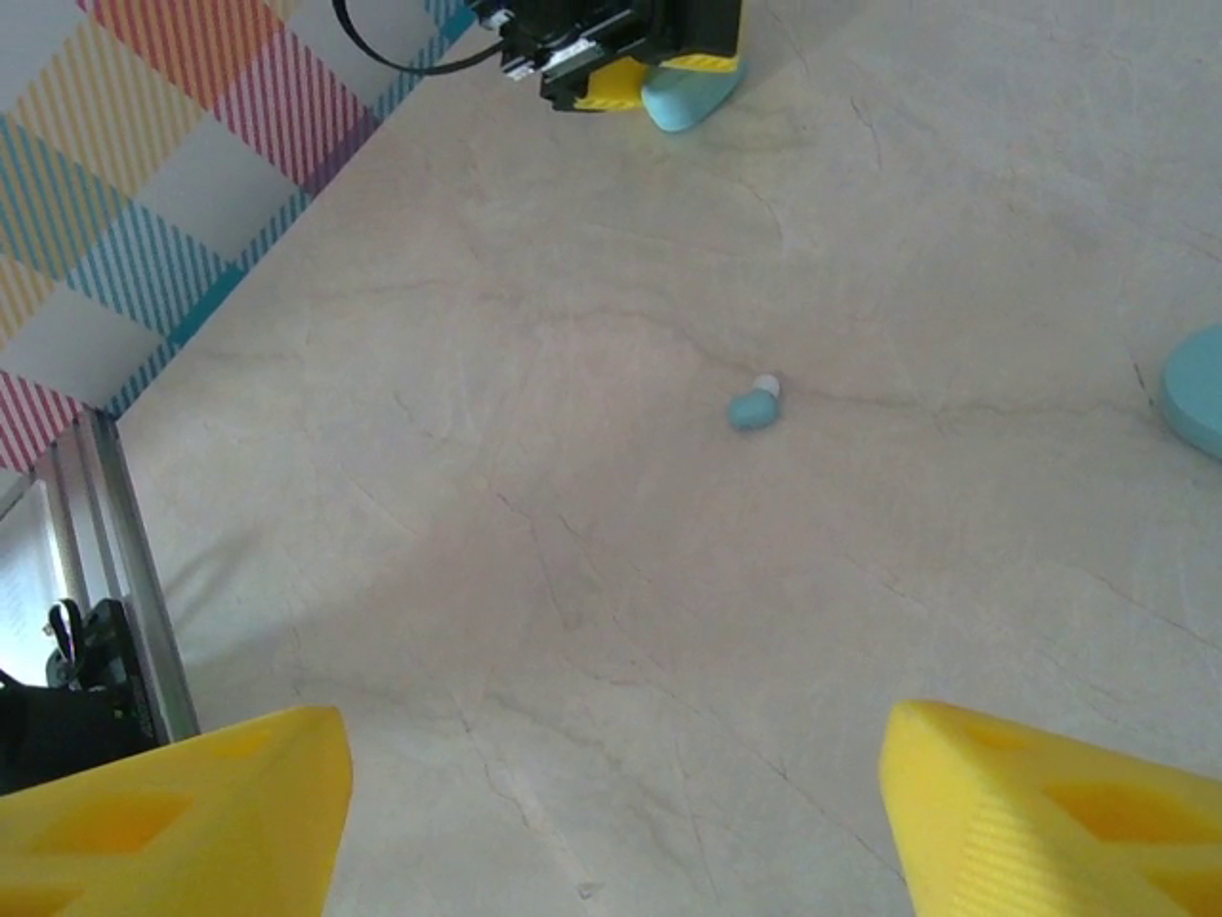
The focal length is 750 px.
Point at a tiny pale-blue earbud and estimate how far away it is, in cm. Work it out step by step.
Location: (755, 405)
Opposite edges: (730, 403), (779, 403)
Span in pixels = 779 − 730 = 49 px
Real span ≈ 2.1 cm
Depth = focal length × real span / span in pixels = 750 × 2.1 / 49 = 32.1 cm
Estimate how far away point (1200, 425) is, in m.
0.235
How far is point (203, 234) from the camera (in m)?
0.609
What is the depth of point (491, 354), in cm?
42.8
